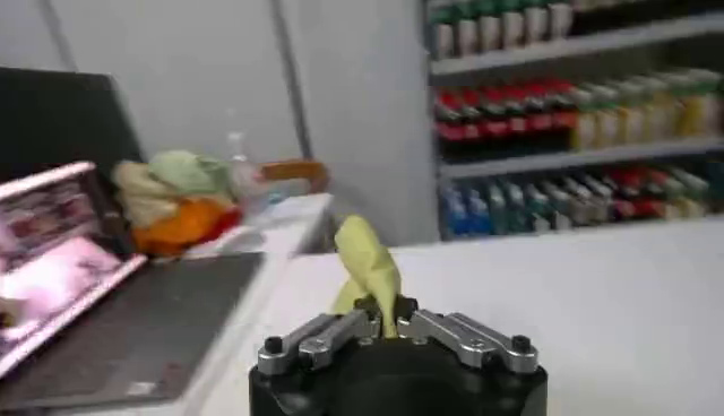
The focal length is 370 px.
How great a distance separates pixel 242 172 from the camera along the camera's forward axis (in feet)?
2.757

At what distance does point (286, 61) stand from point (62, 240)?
147.0 centimetres

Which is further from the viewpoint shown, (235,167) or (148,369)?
(235,167)

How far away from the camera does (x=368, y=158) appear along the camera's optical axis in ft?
6.411

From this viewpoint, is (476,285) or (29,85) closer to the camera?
(476,285)

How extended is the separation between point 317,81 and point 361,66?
235mm

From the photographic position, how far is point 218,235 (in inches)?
35.05

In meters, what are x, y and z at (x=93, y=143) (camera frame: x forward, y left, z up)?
(0.840, 0.613, 0.158)

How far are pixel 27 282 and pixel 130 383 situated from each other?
0.252 meters

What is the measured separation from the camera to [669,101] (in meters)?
1.208

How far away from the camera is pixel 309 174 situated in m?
1.692

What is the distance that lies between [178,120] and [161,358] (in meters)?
1.865

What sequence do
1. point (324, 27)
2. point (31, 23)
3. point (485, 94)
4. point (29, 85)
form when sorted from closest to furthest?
point (29, 85)
point (485, 94)
point (324, 27)
point (31, 23)

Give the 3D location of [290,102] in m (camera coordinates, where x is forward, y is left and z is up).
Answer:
(1.909, 0.374, 0.565)

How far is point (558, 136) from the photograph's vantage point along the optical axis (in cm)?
130.7

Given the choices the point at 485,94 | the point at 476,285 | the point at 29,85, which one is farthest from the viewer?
the point at 485,94

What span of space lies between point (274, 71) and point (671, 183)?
5.686 ft

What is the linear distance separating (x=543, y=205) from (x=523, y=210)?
0.071 meters

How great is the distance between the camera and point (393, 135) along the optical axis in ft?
6.195

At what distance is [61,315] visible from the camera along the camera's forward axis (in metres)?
0.556

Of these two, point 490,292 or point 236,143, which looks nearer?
point 490,292

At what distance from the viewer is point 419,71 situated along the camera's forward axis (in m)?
1.759

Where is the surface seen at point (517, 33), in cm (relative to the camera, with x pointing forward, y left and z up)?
(119.7, -49.8, 58.0)
